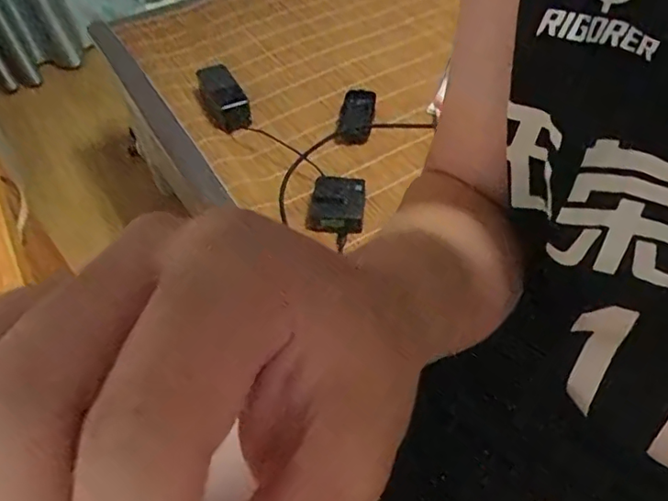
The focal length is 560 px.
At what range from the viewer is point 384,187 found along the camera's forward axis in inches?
31.84

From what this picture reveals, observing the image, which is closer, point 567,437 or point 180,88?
point 567,437

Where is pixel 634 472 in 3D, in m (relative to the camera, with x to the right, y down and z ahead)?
(0.164, 0.121, 0.306)

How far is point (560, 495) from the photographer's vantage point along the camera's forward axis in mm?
318

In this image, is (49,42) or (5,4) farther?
(49,42)

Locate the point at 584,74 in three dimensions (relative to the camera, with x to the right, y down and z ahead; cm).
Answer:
(10.7, -7.5, 24.0)

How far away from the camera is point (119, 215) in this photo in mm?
1210

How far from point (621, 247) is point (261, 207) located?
0.569 m

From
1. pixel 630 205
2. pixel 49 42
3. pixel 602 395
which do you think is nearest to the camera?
pixel 630 205

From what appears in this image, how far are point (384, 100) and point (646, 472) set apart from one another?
2.382 feet

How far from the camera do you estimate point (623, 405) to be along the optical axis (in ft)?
1.021

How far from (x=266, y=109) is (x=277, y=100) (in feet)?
0.143

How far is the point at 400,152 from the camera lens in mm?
846

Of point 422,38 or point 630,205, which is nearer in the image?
point 630,205

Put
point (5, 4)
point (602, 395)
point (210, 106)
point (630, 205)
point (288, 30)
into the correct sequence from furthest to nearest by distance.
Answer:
point (5, 4), point (288, 30), point (210, 106), point (602, 395), point (630, 205)

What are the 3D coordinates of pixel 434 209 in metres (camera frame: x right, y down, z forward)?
(0.052, -0.021, 0.290)

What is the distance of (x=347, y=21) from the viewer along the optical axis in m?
1.099

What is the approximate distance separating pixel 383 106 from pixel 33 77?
0.996 meters

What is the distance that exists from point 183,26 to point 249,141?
14.74 inches

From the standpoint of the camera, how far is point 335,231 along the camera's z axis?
751 millimetres

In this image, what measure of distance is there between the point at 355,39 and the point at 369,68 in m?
0.093

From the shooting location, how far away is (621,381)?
31.1 cm

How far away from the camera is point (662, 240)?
0.267 meters
